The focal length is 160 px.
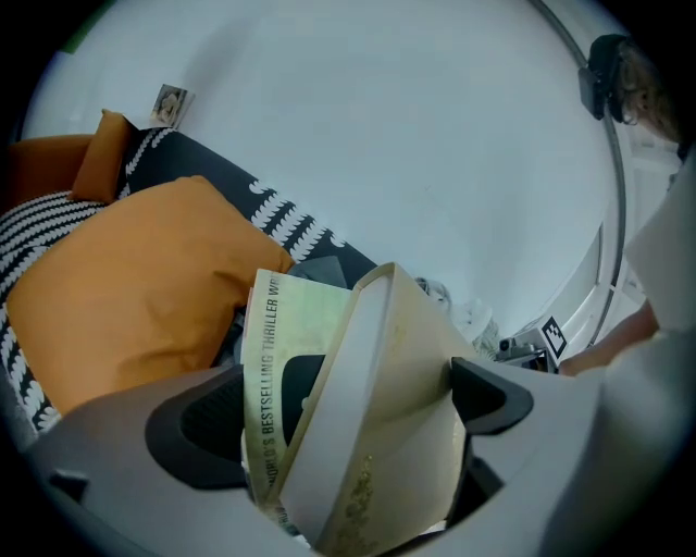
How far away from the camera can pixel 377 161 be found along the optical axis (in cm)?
41.5

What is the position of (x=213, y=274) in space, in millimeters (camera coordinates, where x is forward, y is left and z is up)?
(194, 193, 9)

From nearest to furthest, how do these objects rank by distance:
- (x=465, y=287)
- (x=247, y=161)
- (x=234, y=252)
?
(x=234, y=252)
(x=247, y=161)
(x=465, y=287)

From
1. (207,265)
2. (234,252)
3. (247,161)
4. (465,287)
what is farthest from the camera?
(465,287)

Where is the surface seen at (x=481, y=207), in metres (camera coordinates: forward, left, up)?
(0.481, -0.477, 0.271)

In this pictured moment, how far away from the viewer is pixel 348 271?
0.465 meters

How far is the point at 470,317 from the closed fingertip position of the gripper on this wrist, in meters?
0.520

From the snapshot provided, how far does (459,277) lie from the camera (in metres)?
0.589

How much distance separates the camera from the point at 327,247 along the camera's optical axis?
17.44 inches

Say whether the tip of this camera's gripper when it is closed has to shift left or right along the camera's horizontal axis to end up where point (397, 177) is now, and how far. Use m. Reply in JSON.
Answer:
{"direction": "right", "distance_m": 0.132}

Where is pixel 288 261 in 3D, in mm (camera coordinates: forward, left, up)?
(381, 149, 47)

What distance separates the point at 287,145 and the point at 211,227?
345 millimetres

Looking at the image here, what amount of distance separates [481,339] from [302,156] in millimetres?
769

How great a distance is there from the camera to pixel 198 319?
168 millimetres

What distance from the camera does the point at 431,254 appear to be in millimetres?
544

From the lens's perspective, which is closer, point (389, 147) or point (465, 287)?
point (389, 147)

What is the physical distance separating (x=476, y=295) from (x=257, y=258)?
2.712 feet

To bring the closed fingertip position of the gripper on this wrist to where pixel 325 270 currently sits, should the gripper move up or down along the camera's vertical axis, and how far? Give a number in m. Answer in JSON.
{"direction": "up", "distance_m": 0.081}

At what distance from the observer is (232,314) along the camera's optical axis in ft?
0.765

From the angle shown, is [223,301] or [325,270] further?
[325,270]

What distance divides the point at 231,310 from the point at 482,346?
658 mm

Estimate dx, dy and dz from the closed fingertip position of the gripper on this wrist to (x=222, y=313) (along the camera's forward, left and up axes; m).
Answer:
(0.096, 0.198, 0.005)

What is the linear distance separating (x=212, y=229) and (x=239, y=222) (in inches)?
2.61

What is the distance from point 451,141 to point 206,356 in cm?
79.9

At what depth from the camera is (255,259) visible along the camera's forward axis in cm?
27.7

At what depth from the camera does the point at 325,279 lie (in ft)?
1.338

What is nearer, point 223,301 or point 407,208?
point 223,301
